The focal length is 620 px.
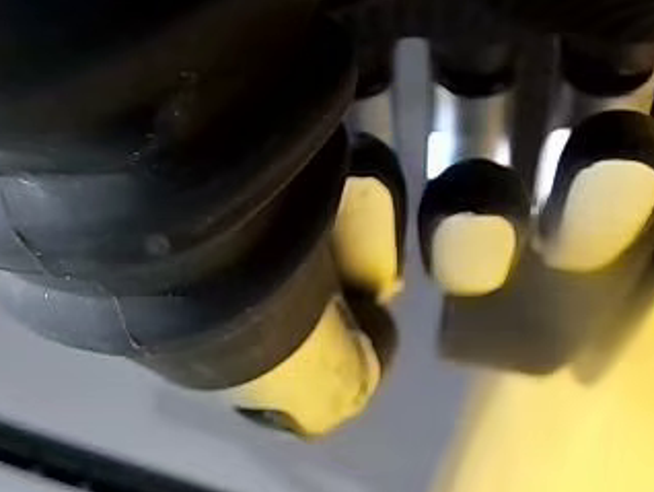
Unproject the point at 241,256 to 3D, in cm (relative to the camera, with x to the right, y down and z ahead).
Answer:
(-1.0, 0.1, 7.6)

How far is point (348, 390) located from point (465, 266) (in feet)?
0.108

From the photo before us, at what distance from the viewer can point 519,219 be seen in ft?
0.374

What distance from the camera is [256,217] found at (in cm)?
7.4

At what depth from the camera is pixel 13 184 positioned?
0.218 ft

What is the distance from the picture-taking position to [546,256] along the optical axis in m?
0.126

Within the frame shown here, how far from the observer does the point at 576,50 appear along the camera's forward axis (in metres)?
0.095

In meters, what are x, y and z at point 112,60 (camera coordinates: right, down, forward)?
(-0.018, -0.015, 0.054)

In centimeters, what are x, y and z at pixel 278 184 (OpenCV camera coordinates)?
(-0.5, -0.7, 7.1)

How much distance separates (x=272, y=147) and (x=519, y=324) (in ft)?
0.525

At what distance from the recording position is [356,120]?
11.7 centimetres

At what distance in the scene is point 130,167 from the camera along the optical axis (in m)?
0.064

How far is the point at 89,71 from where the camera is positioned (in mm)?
54

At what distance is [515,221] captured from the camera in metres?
0.114
